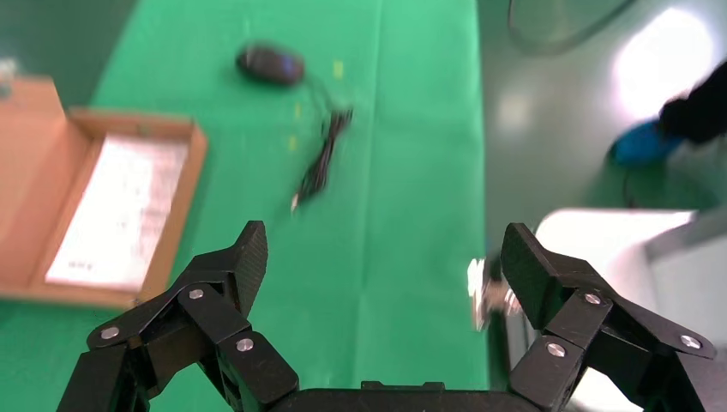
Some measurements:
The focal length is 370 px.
Looking at this photo, what's the depth of the mouse at pixel [270, 63]? I need it in cm. Just the number.
Answer: 53.6
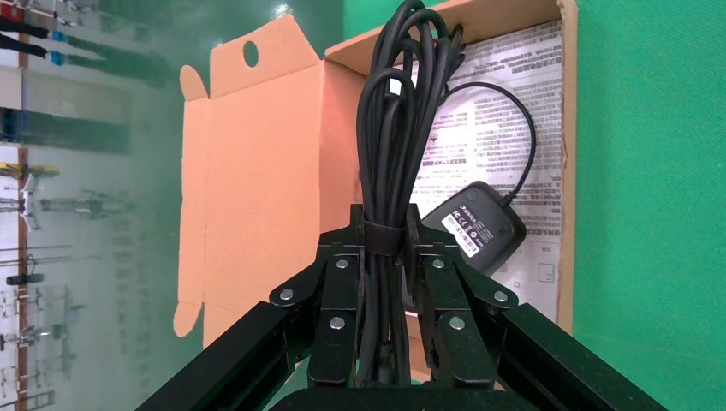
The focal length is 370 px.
Looking at this photo, what's the depth of point [209, 241]? I need it in cm. Just the number.
Answer: 41.5
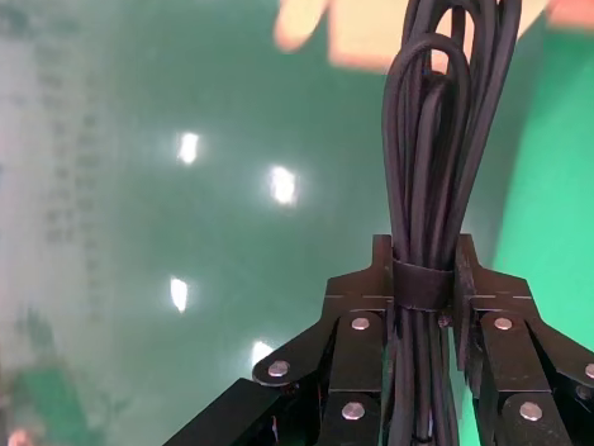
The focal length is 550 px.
Looking at this photo, what's the depth of point [414, 323]? I need it in cm. Just the number.
Answer: 14.9
